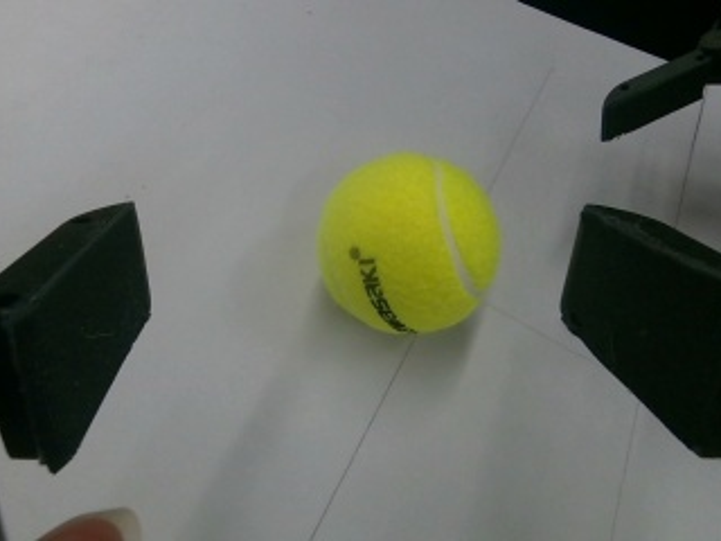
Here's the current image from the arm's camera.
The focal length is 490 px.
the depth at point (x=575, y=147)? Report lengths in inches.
I'd estimate 11 inches.
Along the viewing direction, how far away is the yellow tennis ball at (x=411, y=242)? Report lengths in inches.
About 6 inches.
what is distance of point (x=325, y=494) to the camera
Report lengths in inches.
The camera is 6 inches from point (x=325, y=494).
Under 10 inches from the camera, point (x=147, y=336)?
yes
